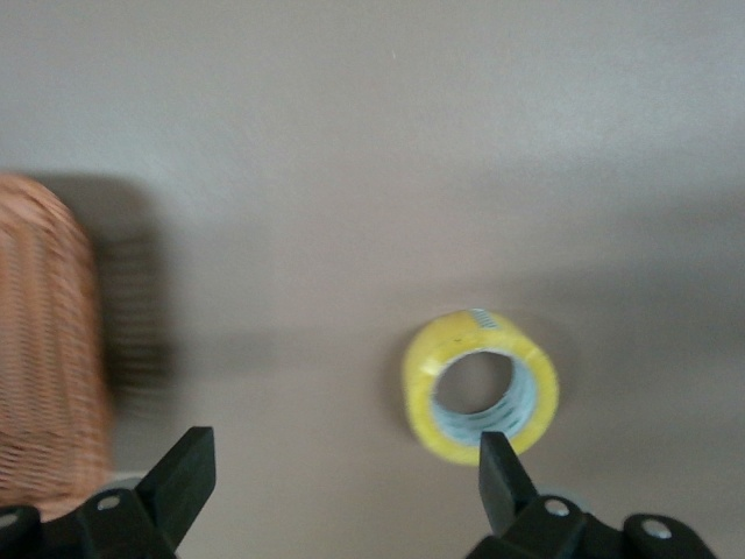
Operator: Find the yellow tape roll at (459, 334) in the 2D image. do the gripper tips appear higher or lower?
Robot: lower
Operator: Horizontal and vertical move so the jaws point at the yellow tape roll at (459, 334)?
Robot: right 7.0 centimetres / up 1.2 centimetres
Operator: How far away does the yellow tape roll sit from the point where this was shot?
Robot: approx. 32.5 centimetres
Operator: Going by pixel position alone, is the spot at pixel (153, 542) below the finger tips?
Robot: yes
